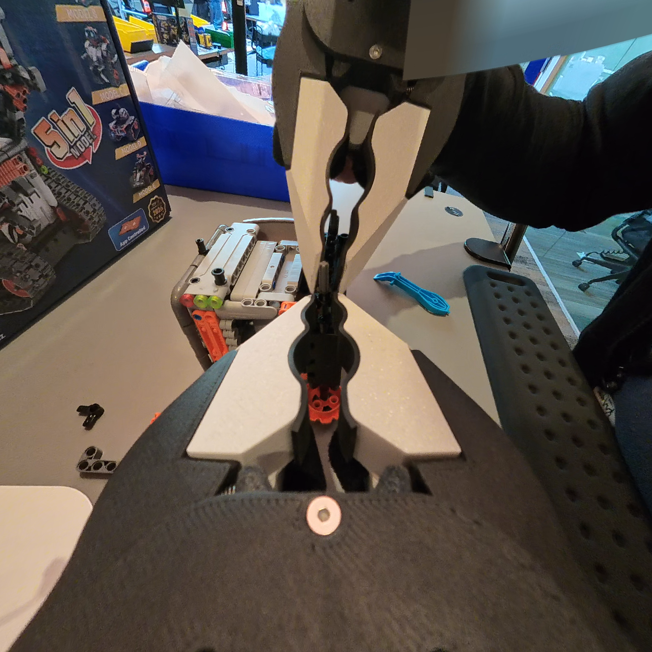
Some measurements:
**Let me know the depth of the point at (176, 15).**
209.1 cm

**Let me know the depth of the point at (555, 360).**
28.3 cm

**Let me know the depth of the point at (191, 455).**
6.3 cm

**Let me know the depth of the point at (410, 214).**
48.5 cm

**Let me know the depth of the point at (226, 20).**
345.5 cm

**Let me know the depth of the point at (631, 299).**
23.6 cm

